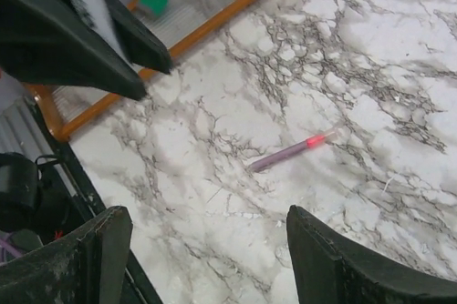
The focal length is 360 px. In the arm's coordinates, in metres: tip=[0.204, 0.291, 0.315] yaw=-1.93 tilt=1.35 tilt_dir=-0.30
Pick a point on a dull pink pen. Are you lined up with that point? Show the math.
Dull pink pen: pixel (316, 140)
Spot straight below the gripper: (295, 300)
Gap right in the picture ~ 0.048 m
Gap up in the picture ~ 0.193 m
Picture right, in the arm's axes = (cos(yaw), sin(yaw)) = (cos(-1.93), sin(-1.93)) = (-0.352, -0.936)
Picture up, in the arm's axes = (-sin(yaw), cos(yaw)) = (0.936, -0.352)
Move = gap right * picture right + gap up * picture up = 0.048 * (-0.352, -0.936) + 0.193 * (0.936, -0.352) = (0.164, -0.113) m
New position = tip + move = (0.204, 0.291) + (0.164, -0.113) = (0.368, 0.178) m
Length of the move = sqrt(0.164**2 + (-0.113)**2) = 0.199 m
Lined up (within 0.02 m)? 0.199 >= 0.02, so no
